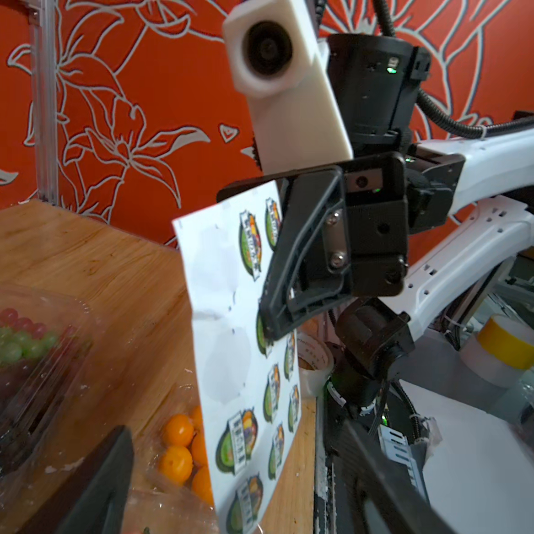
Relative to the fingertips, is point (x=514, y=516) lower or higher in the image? Lower
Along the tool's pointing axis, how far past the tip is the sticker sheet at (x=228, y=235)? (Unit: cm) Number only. 2.8
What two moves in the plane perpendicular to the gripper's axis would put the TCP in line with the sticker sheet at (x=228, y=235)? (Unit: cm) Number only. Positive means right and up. [-0.1, 5.2]
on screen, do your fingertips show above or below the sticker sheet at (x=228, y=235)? Below
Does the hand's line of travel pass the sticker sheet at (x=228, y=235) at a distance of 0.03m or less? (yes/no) No
